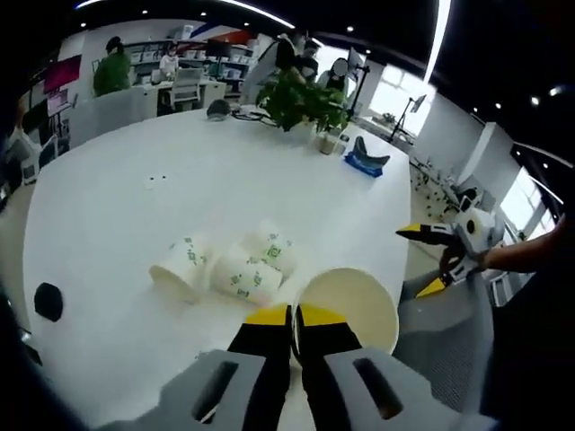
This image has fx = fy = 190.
is the point at (152, 101) nearer to camera compared to the point at (208, 66)
Reply YES or NO.
YES.

At what distance from the camera does the point at (436, 321) appear in centimetres? A rough figure will do. Write numbers in words.
Twenty-three centimetres.

Which one is closer up, the point at (397, 143) or the point at (227, 159)?
The point at (227, 159).

Compared with the point at (382, 69), is the point at (363, 215) farther from the camera? Reply YES or NO.
NO.

how far is the point at (363, 215) from the point at (152, 101) in real life
[centimetres] A rough figure will do. Write numbers in words.
Two hundred seventy-nine centimetres.

